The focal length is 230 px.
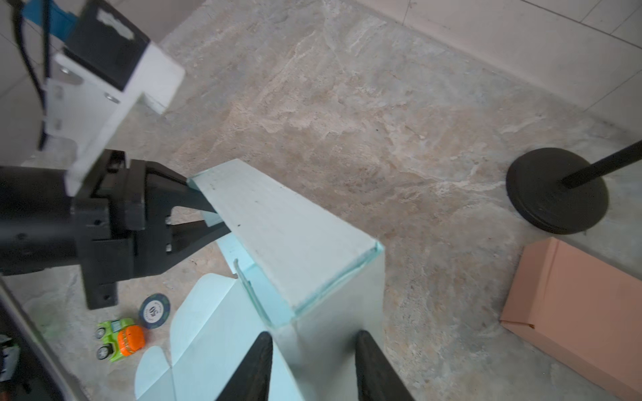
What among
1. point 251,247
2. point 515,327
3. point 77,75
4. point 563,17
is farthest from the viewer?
point 563,17

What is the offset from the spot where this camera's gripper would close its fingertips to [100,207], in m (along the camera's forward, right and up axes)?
(0.018, -0.103, 0.055)

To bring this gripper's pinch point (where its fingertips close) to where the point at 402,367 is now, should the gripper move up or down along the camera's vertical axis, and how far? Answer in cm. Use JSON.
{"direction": "down", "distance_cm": 11.7}

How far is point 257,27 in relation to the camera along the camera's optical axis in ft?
1.452

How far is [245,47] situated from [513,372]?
612mm

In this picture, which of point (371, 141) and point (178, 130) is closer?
point (371, 141)

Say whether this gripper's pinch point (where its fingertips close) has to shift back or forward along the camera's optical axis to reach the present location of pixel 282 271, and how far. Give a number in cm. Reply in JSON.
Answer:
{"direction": "back", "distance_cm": 1.7}

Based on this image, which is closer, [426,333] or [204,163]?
[426,333]

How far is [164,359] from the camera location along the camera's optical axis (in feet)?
0.929

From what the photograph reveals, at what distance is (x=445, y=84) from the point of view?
376 mm

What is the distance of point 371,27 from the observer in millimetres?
424

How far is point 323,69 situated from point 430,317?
1.324 ft

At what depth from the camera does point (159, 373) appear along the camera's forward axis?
0.279m

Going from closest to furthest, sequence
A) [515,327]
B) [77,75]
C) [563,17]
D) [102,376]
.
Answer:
1. [77,75]
2. [515,327]
3. [102,376]
4. [563,17]

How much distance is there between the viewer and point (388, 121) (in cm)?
36.3

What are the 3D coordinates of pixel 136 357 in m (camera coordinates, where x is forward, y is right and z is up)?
(0.285, -0.218, -0.167)

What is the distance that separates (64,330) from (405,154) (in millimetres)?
530

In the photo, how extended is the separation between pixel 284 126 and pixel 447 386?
39.6 centimetres

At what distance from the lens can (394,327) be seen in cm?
27.8

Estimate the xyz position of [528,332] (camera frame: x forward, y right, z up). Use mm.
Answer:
(241, 237, -117)

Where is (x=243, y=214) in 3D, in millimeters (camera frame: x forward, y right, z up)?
(113, -33, 1)

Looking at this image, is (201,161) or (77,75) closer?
(77,75)

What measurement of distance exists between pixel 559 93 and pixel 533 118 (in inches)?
2.80

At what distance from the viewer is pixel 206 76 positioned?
0.414m

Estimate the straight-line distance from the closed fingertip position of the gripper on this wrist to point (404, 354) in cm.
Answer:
23.4

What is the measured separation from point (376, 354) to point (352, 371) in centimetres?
2.9

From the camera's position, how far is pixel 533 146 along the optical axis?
335 mm
